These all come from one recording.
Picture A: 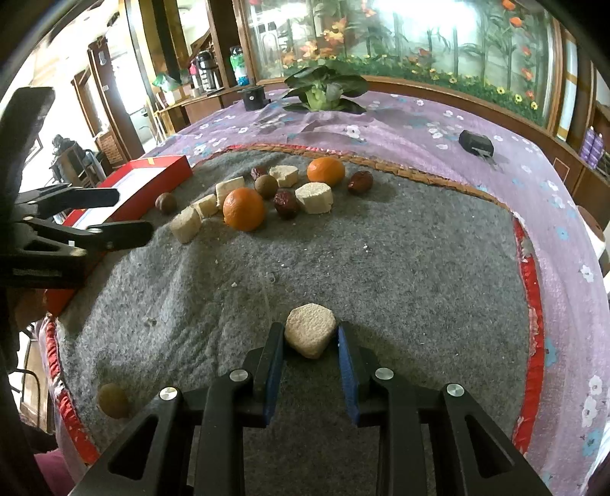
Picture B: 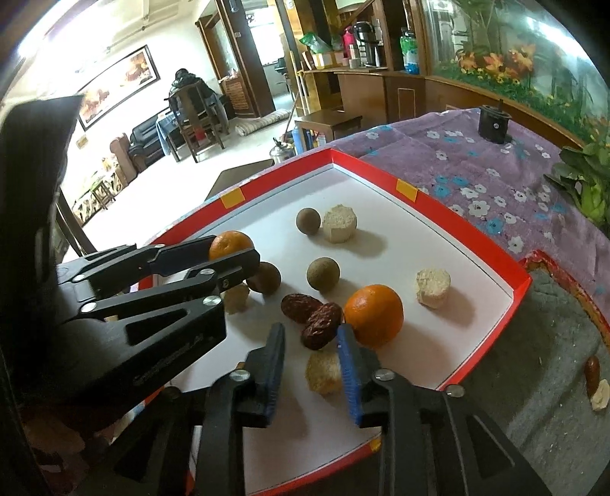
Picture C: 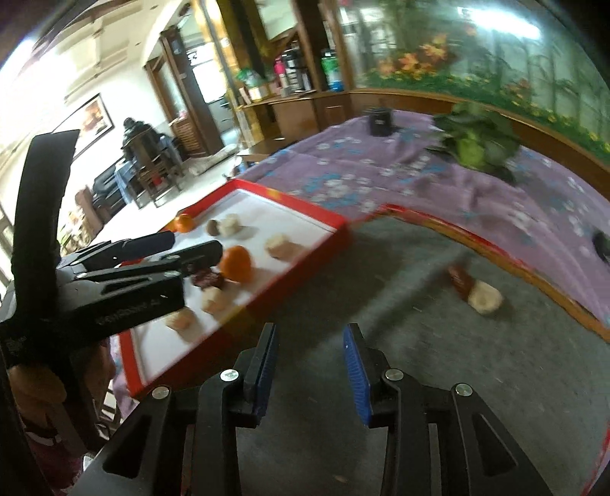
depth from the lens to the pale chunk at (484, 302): 151 millimeters
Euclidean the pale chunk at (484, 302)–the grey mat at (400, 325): 76 millimeters
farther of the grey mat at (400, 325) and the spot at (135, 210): the spot at (135, 210)
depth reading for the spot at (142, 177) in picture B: 2977 millimeters
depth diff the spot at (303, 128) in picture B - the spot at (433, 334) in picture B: 1204 millimeters
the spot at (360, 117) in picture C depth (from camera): 530 millimeters
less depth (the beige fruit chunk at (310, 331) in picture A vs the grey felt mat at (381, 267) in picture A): the beige fruit chunk
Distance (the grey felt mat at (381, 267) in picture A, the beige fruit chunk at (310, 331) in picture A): 68 millimeters
